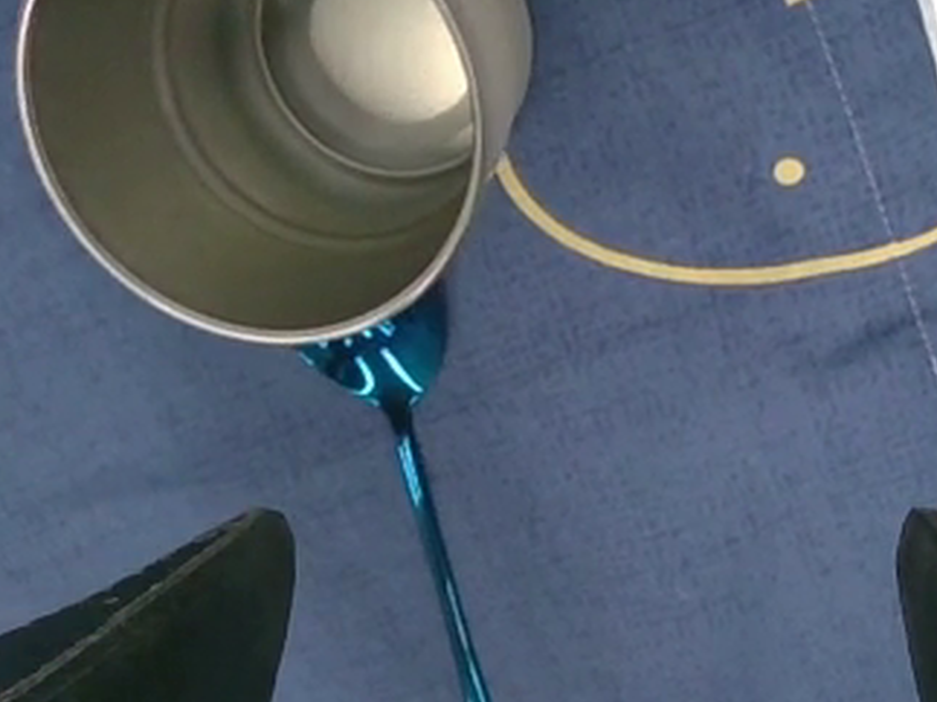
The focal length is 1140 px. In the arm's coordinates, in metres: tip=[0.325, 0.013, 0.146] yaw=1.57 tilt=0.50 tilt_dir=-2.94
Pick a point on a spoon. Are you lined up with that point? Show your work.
Spoon: pixel (442, 596)
Going straight down, the gripper lands at: (657, 254)
Error right in the image ≈ -0.057 m
Error up in the image ≈ -0.100 m
Image right, in the arm's axes = (cos(yaw), sin(yaw)) = (cos(1.57), sin(1.57)) = (0.001, 1.000)
Image up, in the arm's axes = (-sin(yaw), cos(yaw)) = (-1.000, 0.001)
Move = error right · image right + error up · image up = -0.057 · (0.001, 1.000) + (-0.100) · (-1.000, 0.001) = (0.100, -0.057) m
Target = tip + move = (0.325, 0.013) + (0.100, -0.057) = (0.425, -0.044) m
Length of the move = √(0.100² + (-0.057)²) = 0.115 m
Lined up (within 0.02 m)? 0.115 ≥ 0.02, so no
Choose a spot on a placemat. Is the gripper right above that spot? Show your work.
Placemat: pixel (42, 506)
Going straight down, the gripper lands at: (657, 254)
Error right in the image ≈ -0.169 m
Error up in the image ≈ -0.080 m
Image right, in the arm's axes = (cos(yaw), sin(yaw)) = (cos(1.57), sin(1.57)) = (0.001, 1.000)
Image up, in the arm's axes = (-sin(yaw), cos(yaw)) = (-1.000, 0.001)
Move = error right · image right + error up · image up = -0.169 · (0.001, 1.000) + (-0.080) · (-1.000, 0.001) = (0.080, -0.169) m
Target = tip + move = (0.325, 0.013) + (0.080, -0.169) = (0.405, -0.156) m
Length of the move = √(0.080² + (-0.169)²) = 0.187 m
Lined up (within 0.02 m)? 0.187 ≥ 0.02, so no
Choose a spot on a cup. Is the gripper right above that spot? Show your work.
Cup: pixel (259, 100)
Going straight down, the gripper lands at: (657, 254)
Error right in the image ≈ -0.089 m
Error up in the image ≈ 0.035 m
Image right, in the arm's axes = (cos(yaw), sin(yaw)) = (cos(1.57), sin(1.57)) = (0.001, 1.000)
Image up, in the arm's axes = (-sin(yaw), cos(yaw)) = (-1.000, 0.001)
Move = error right · image right + error up · image up = -0.089 · (0.001, 1.000) + 0.035 · (-1.000, 0.001) = (-0.035, -0.089) m
Target = tip + move = (0.325, 0.013) + (-0.035, -0.089) = (0.290, -0.076) m
Length of the move = √((-0.035)² + (-0.089)²) = 0.096 m
Lined up (within 0.02 m)? 0.096 ≥ 0.02, so no
